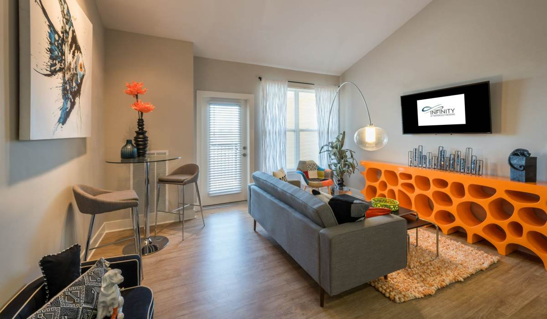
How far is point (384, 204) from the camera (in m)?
2.574
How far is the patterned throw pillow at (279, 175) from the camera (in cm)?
356.2
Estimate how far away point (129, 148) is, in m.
2.918
